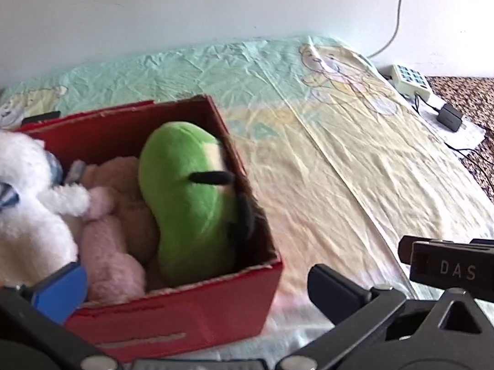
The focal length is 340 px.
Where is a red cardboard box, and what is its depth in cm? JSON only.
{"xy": [226, 309], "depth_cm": 21.4}
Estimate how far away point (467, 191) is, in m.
0.378
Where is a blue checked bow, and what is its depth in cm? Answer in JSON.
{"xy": [3, 195], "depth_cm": 19.2}
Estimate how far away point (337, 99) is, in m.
0.529
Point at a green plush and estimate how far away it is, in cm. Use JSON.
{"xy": [186, 181], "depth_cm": 23.4}
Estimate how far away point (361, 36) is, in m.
0.728
